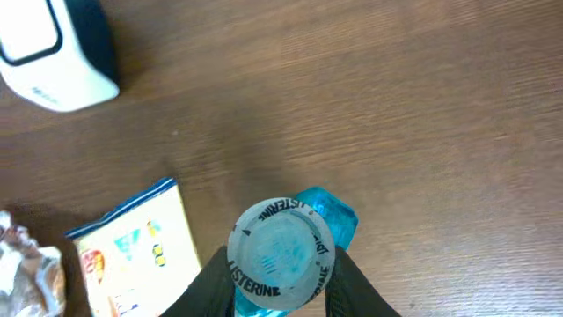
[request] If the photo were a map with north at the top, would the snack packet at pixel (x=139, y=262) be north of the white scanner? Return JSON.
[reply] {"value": "no"}
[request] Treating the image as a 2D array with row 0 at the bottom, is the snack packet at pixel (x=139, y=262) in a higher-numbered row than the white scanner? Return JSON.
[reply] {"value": "no"}
